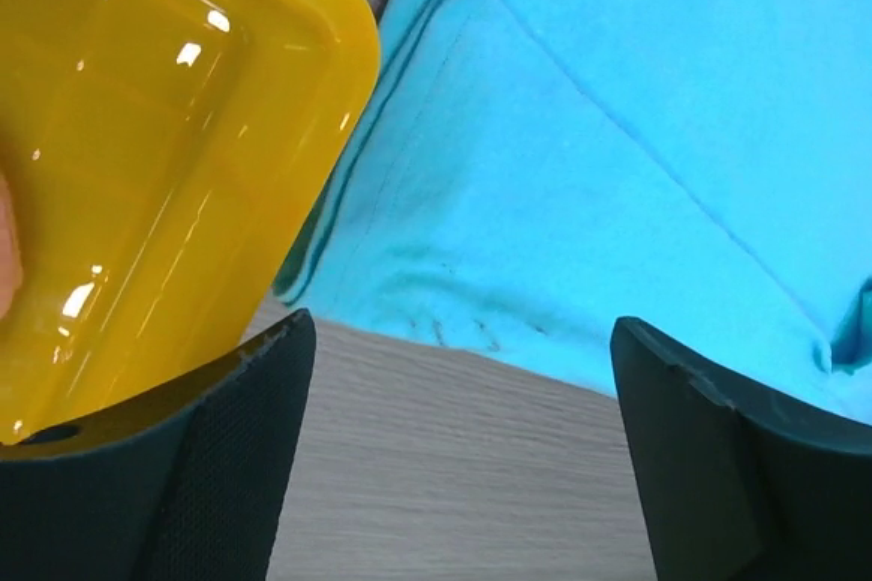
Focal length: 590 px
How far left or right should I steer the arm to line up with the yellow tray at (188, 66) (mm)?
76 to the left
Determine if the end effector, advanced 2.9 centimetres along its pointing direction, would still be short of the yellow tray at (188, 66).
Yes.
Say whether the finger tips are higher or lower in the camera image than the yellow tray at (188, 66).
Lower.
